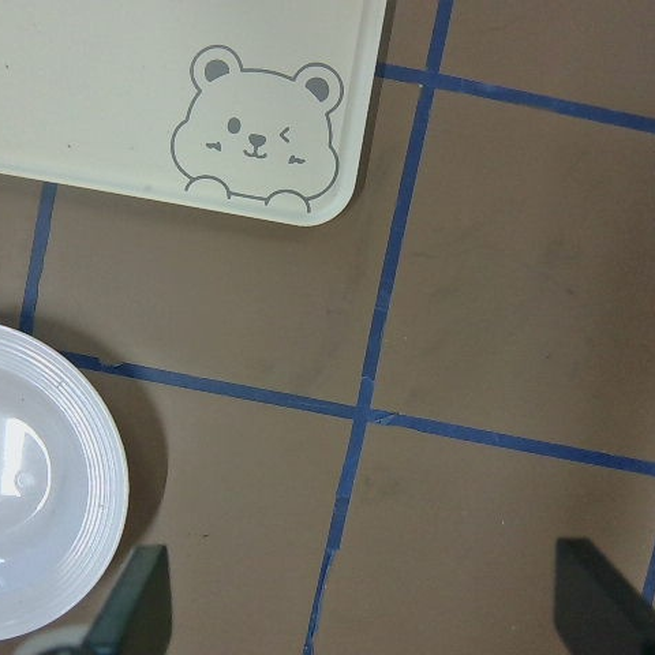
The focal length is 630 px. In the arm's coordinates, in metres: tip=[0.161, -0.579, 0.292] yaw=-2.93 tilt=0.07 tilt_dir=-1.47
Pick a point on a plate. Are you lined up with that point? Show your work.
Plate: pixel (0, 483)
Spot straight below the gripper: (327, 399)
Gap right in the picture ~ -0.233 m
Gap up in the picture ~ -0.055 m
Picture right, in the arm's axes = (cos(yaw), sin(yaw)) = (cos(-2.93), sin(-2.93)) = (-0.978, -0.210)
Picture up, in the arm's axes = (-sin(yaw), cos(yaw)) = (0.210, -0.978)
Move = gap right * picture right + gap up * picture up = -0.233 * (-0.978, -0.210) + (-0.055) * (0.210, -0.978) = (0.216, 0.103) m
Target = tip + move = (0.161, -0.579) + (0.216, 0.103) = (0.377, -0.476) m
Length of the move = sqrt(0.216**2 + 0.103**2) = 0.239 m
Lined up (within 0.02 m)? 0.239 >= 0.02, so no
